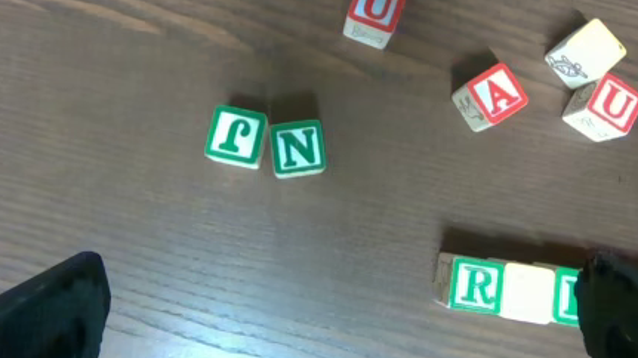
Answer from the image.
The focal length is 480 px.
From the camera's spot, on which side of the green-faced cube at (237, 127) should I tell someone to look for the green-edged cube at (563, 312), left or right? right
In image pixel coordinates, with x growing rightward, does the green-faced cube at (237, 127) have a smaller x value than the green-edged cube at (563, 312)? yes
